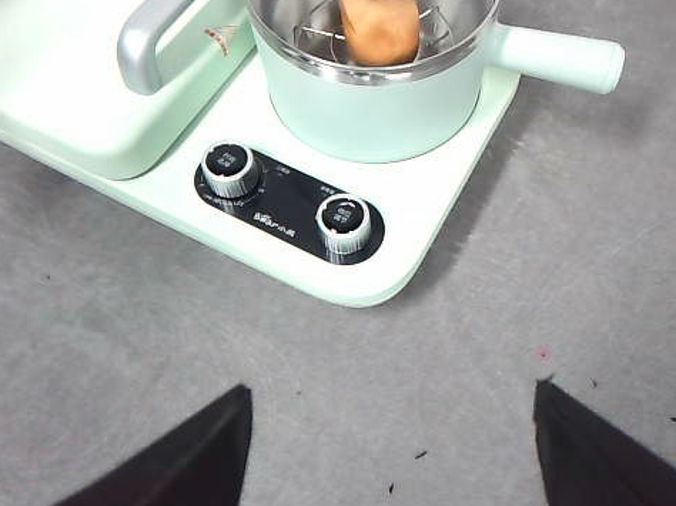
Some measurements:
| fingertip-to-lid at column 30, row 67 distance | 411 millimetres |
